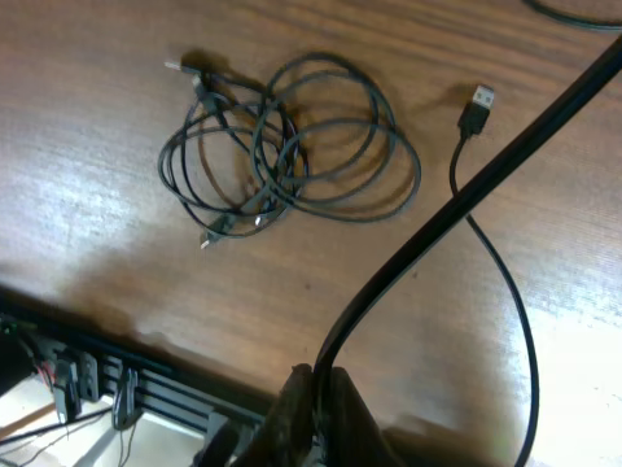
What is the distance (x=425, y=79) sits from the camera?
0.864 feet

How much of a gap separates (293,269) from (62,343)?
26.0 cm

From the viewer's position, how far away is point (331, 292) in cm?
34.3

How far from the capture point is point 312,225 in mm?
325

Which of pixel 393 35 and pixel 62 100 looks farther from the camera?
pixel 62 100

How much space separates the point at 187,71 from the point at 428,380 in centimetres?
30.5

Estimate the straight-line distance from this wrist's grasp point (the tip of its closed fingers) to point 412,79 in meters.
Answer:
0.23

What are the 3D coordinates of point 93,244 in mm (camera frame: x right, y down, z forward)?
(-204, 10, 400)

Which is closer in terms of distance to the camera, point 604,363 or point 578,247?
point 578,247

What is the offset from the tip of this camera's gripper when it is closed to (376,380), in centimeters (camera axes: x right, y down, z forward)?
(5.4, 9.3, 26.9)

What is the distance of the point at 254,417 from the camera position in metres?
0.40

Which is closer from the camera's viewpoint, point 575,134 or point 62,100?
point 575,134

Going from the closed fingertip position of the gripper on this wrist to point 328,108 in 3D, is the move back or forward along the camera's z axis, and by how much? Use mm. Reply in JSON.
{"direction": "forward", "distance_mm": 194}

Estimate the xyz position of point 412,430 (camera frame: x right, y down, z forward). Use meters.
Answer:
(0.091, 0.176, 0.372)

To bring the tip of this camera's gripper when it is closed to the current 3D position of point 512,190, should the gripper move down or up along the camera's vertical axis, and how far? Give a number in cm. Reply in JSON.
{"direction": "up", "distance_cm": 6.3}

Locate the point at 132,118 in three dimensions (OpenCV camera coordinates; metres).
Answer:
(-0.141, -0.091, 0.337)

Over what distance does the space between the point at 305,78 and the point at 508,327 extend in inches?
9.15

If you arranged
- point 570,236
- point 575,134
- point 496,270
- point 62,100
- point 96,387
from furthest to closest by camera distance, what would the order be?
point 96,387 > point 62,100 > point 496,270 > point 570,236 > point 575,134

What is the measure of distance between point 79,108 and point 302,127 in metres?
0.19

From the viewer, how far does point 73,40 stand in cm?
32.7

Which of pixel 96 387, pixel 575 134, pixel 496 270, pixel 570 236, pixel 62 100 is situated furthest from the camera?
pixel 96 387

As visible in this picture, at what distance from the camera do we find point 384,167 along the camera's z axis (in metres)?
0.29

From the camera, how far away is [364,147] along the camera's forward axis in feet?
0.92

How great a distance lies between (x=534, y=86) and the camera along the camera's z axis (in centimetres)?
24.7

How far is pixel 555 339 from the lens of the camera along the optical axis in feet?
0.99

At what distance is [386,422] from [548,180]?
0.25 metres

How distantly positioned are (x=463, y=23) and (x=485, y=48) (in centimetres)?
2.0
